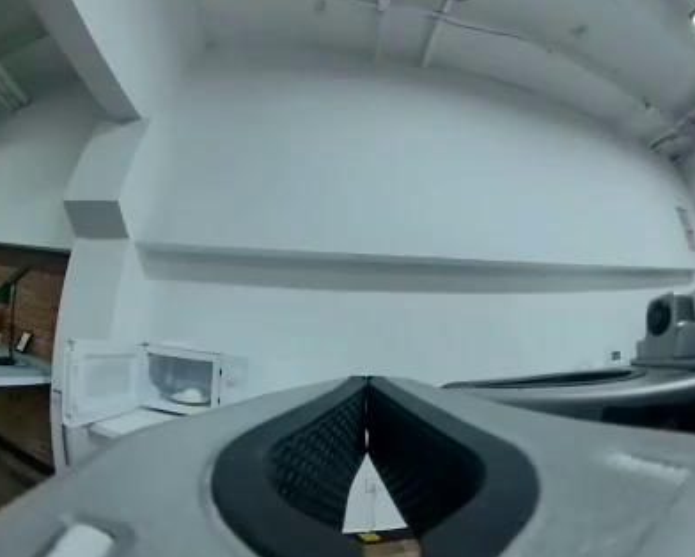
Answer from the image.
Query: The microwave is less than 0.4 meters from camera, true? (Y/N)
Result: N
